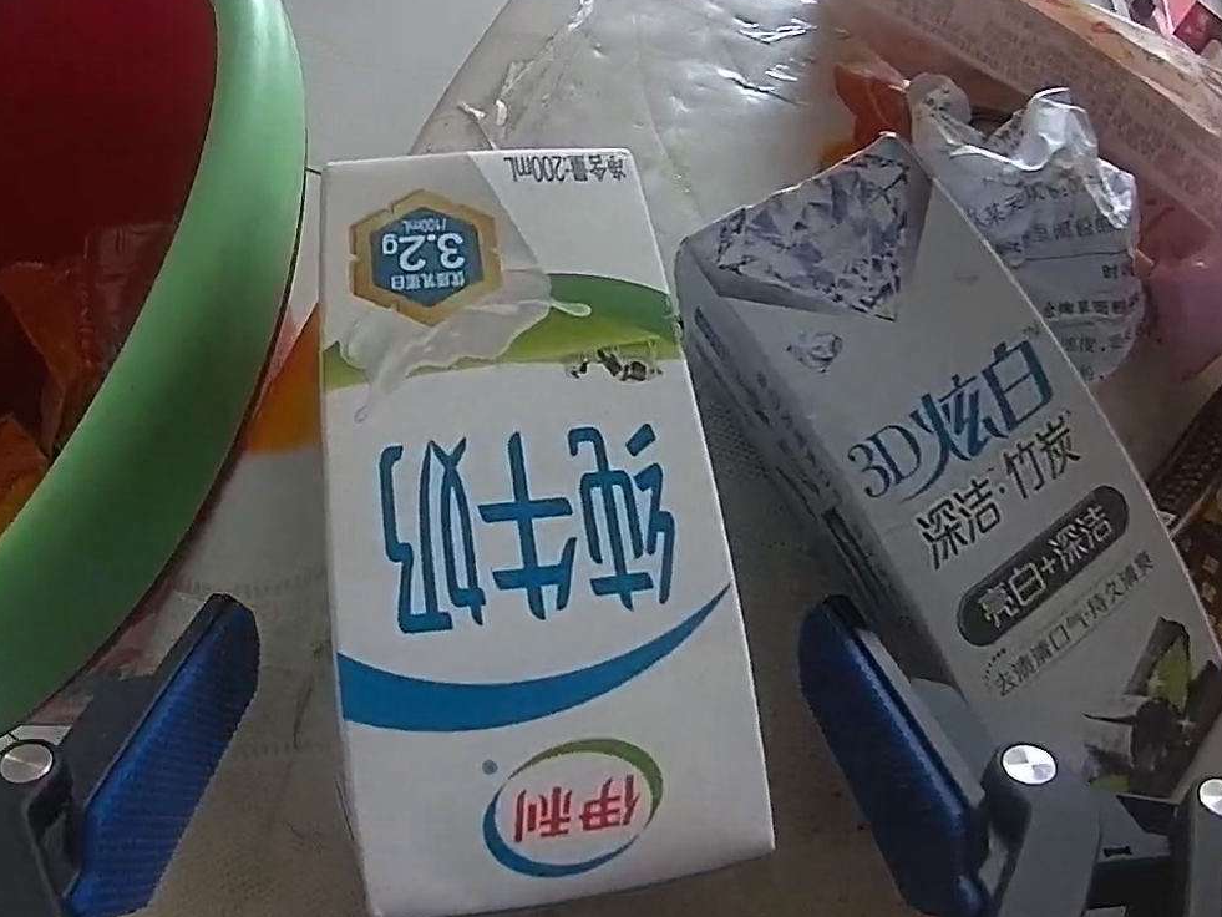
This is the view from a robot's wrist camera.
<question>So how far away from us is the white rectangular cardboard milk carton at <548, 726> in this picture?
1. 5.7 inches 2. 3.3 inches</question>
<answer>2</answer>
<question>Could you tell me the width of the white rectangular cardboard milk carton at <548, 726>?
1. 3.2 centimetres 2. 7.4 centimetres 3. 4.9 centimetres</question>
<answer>3</answer>
